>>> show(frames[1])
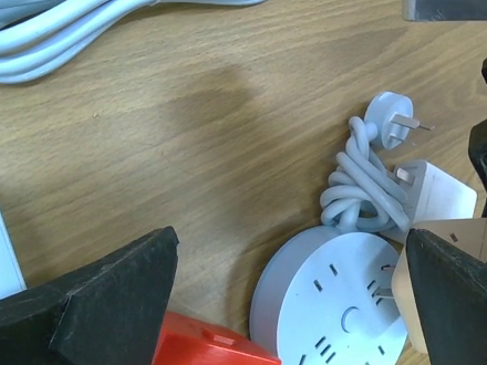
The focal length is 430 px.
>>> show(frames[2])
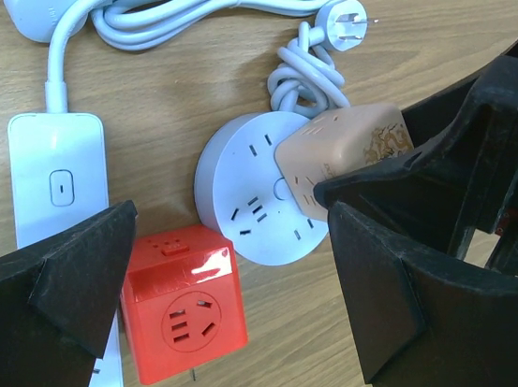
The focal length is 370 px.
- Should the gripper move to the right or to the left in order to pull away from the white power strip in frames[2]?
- Right
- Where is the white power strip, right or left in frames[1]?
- Right
